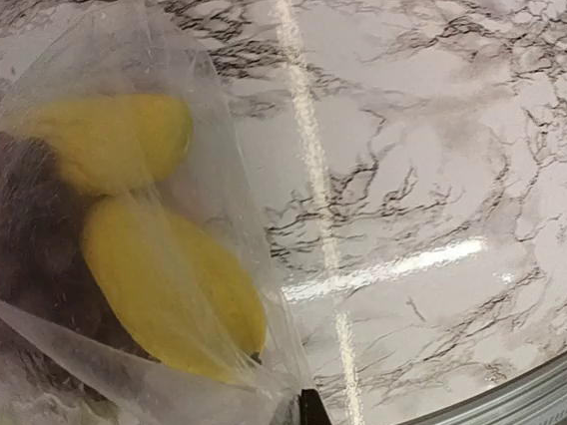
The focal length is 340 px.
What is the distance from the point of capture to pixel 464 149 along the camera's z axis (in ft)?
0.65

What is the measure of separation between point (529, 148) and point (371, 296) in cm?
16.2

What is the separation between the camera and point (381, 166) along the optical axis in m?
0.20

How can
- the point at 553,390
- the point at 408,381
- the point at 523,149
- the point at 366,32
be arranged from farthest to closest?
the point at 553,390 > the point at 408,381 > the point at 523,149 > the point at 366,32

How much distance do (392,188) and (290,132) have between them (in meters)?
0.07

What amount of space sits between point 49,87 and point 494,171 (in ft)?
1.00

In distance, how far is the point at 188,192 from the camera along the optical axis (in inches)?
7.44

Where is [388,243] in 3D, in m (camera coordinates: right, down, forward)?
(0.067, 0.020, 0.208)

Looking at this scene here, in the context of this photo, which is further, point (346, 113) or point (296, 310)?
point (296, 310)

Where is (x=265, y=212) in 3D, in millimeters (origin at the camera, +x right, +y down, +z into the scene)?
(-11, 0, 199)

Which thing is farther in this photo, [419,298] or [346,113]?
[419,298]

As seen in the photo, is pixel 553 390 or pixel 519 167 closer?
pixel 519 167

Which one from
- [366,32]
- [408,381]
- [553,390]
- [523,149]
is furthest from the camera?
[553,390]

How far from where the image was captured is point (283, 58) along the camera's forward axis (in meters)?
0.18

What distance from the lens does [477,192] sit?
0.20 metres

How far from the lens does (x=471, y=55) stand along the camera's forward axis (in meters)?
0.18

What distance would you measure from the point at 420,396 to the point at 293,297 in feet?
0.50

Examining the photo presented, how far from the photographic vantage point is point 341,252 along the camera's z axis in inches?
8.17

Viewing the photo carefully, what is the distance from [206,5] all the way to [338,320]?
218 mm

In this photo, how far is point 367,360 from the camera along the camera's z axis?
0.747ft

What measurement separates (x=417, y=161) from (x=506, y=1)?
14.7cm

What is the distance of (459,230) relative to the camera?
210 mm

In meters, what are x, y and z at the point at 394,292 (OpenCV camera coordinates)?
(0.076, 0.054, 0.216)
